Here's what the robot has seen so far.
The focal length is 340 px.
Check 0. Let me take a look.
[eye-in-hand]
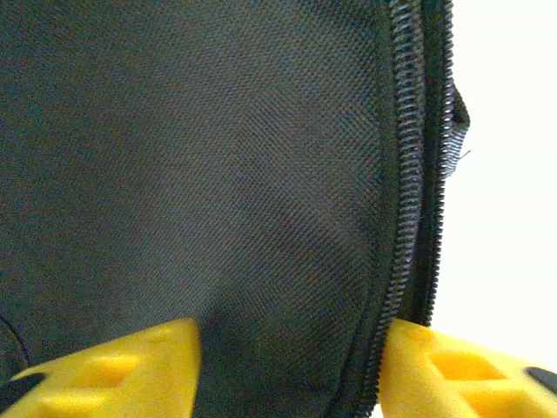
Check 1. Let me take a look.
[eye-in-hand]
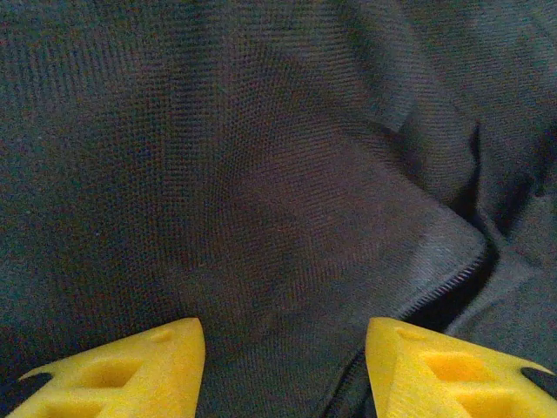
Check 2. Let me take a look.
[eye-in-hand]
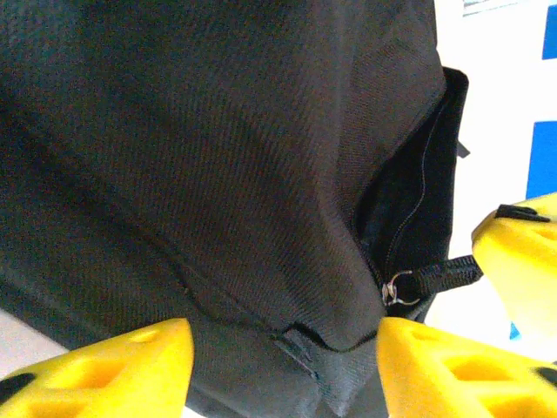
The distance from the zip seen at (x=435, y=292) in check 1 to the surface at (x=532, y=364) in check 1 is two inches.
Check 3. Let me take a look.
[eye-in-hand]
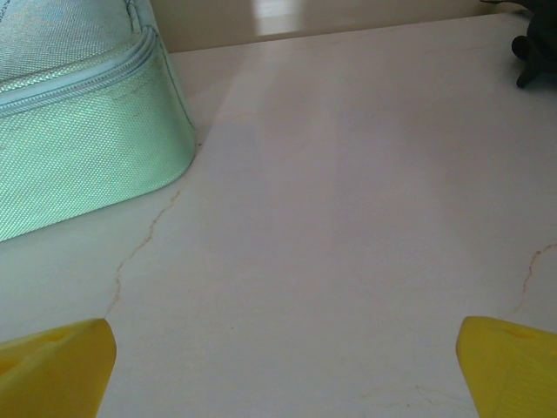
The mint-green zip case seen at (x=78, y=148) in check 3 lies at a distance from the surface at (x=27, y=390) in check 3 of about six inches.
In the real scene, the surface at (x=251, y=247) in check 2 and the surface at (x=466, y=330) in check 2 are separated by thirty inches, point to point.
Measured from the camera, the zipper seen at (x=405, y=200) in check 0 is three inches away.
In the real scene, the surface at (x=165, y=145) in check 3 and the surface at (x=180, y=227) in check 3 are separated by two inches, point to point.
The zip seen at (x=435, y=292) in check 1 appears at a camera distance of five inches.
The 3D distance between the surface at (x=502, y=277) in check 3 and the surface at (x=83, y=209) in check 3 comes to nine inches.
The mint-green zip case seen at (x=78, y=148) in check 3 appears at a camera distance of seven inches.
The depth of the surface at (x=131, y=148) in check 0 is four inches.
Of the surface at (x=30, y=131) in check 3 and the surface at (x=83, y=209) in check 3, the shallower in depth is the surface at (x=30, y=131) in check 3.
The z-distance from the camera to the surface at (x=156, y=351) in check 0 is three inches.
